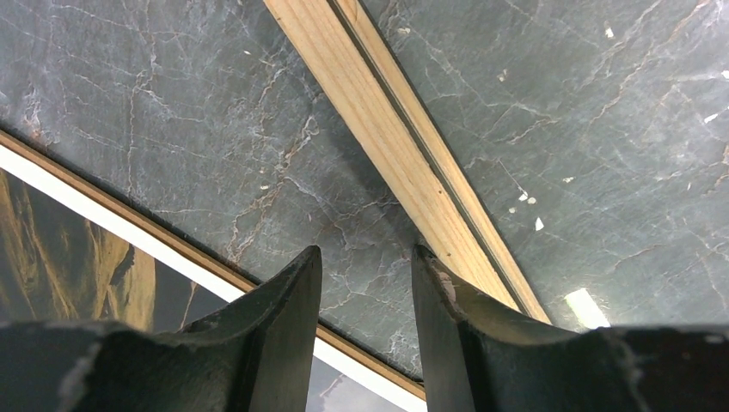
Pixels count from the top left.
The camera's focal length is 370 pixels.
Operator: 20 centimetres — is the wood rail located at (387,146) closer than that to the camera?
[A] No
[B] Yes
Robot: [B] Yes
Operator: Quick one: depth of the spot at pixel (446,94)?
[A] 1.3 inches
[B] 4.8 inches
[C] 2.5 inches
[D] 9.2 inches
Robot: [B] 4.8 inches
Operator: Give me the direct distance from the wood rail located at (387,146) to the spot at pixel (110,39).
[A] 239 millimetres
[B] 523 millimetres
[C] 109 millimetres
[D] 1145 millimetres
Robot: [C] 109 millimetres
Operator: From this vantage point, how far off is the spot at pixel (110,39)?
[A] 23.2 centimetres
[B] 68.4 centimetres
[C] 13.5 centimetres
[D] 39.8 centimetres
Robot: [C] 13.5 centimetres
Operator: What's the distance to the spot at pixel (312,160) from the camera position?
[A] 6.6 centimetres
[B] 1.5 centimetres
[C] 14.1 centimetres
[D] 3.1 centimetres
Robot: [C] 14.1 centimetres
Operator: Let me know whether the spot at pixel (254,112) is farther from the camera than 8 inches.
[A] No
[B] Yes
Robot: [A] No
